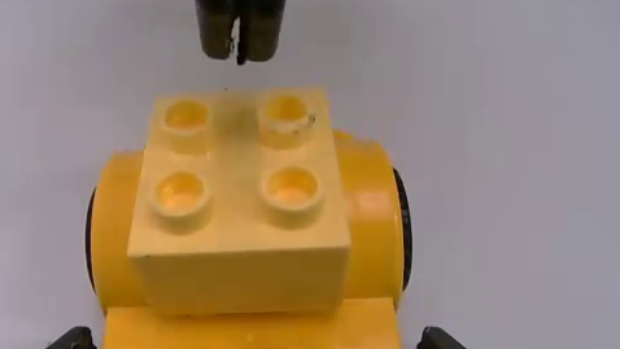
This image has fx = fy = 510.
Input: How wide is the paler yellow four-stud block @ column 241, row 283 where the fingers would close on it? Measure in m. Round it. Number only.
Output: 0.03
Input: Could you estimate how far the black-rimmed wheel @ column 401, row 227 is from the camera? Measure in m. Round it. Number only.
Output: 0.09
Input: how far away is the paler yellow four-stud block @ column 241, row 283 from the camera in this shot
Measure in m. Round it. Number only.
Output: 0.08
